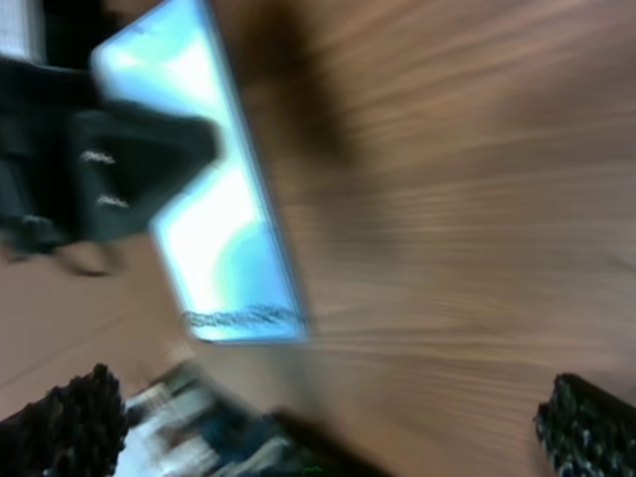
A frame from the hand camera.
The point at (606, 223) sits 15 centimetres from the camera.
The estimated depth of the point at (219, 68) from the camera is 18 centimetres.
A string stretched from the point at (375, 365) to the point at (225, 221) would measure 18 centimetres.
